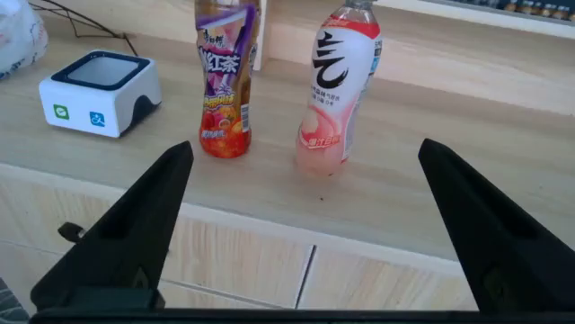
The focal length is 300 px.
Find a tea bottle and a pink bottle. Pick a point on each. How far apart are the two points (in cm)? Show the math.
Tea bottle: pixel (225, 81), depth ≈ 29.9 cm
Pink bottle: pixel (340, 91), depth ≈ 28.4 cm
Offset across the image ≈ 11.5 cm
Depth offset = 29.9 - 28.4 = 1.5 cm
Distance = sqrt(offset across the image^2 + depth offset^2) = sqrt(11.5^2 + 1.5^2) = 11.6 cm
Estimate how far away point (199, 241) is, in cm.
32.5
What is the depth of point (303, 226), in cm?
30.8
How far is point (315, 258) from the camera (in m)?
0.319
